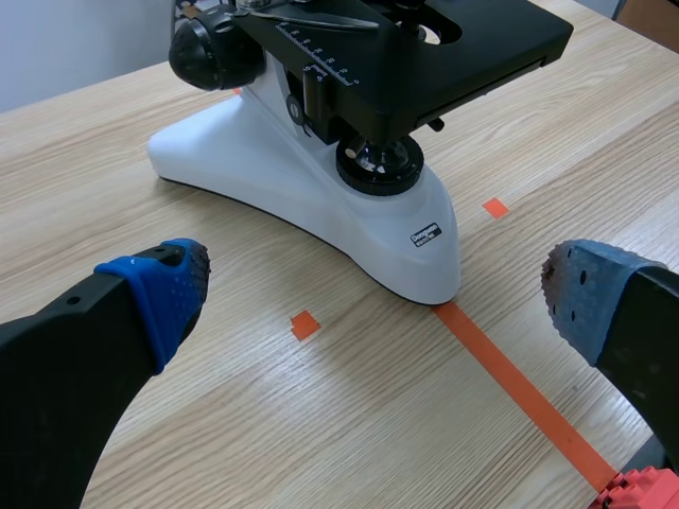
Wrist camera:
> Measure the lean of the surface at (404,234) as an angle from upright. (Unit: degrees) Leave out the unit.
70
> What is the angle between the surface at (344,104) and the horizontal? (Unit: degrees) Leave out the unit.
90
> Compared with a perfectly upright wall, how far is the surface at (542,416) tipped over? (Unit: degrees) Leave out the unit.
90
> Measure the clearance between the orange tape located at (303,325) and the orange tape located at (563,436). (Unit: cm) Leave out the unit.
9.1
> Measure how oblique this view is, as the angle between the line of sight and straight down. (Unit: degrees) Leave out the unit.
35
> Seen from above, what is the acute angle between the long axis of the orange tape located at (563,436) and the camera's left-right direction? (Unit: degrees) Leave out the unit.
54
